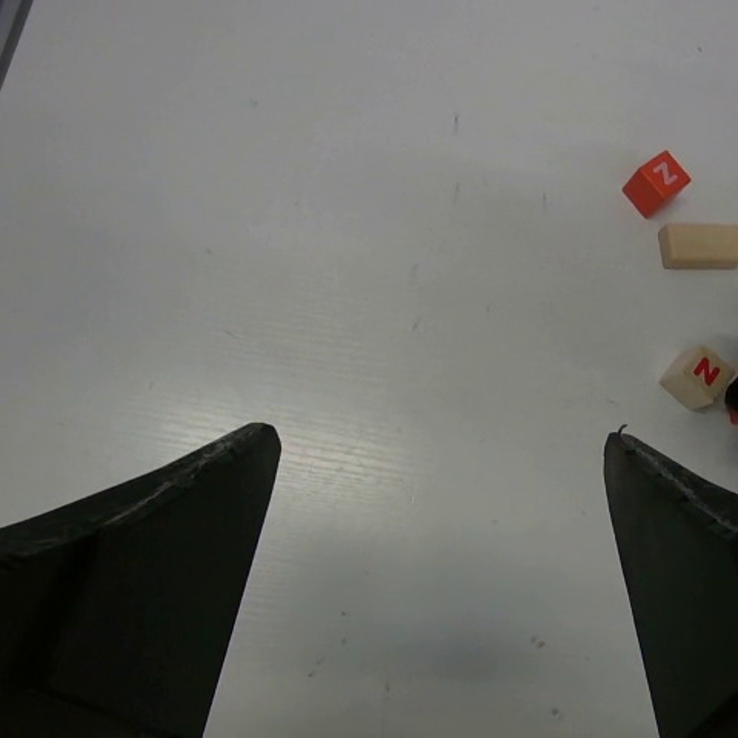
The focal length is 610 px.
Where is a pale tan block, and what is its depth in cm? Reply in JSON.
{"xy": [688, 245], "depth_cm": 43.1}
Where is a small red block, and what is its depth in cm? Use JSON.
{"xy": [661, 177], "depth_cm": 42.1}
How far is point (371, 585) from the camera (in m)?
0.356
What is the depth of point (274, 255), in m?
0.392
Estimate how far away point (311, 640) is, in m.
0.344
